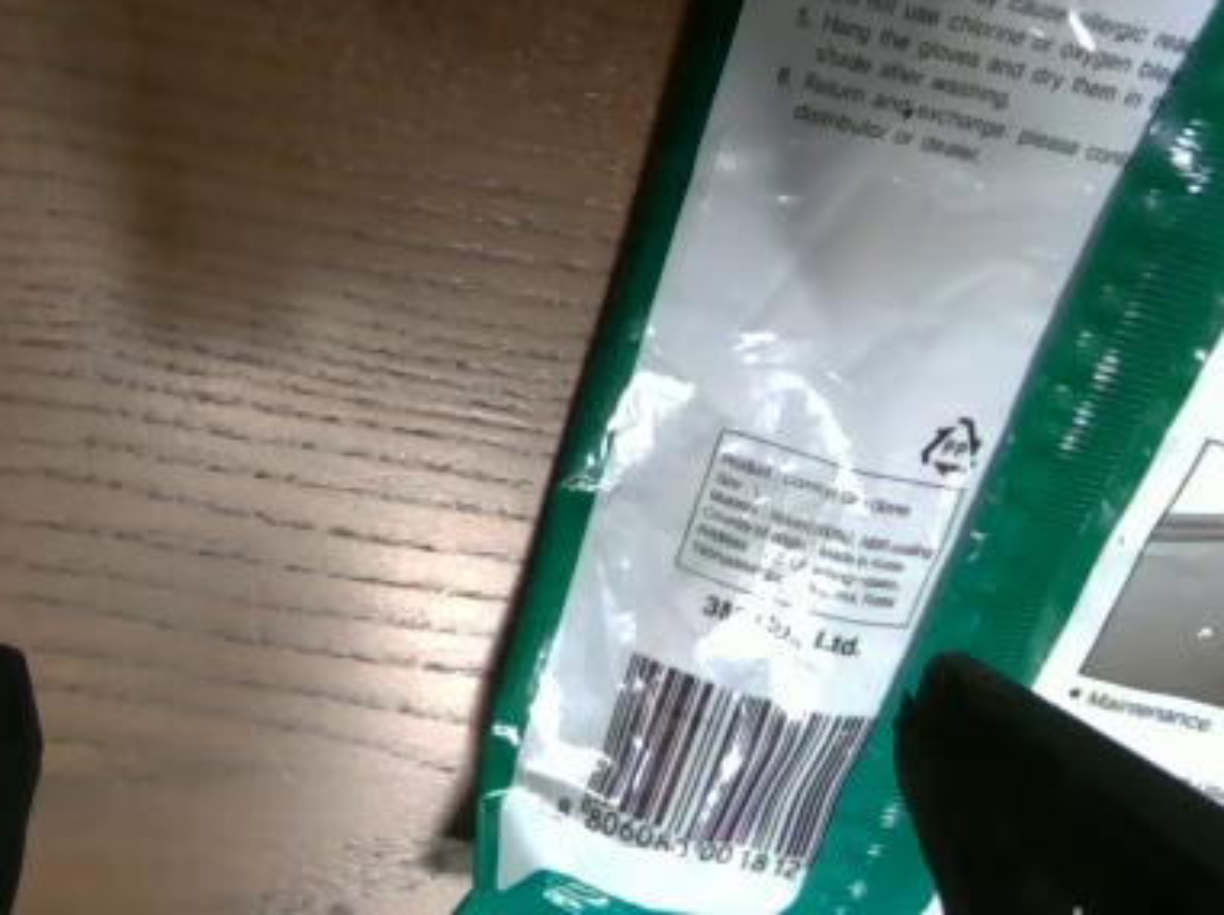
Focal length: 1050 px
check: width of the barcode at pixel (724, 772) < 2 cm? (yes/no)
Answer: No
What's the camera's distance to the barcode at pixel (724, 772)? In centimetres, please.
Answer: 15.2 cm
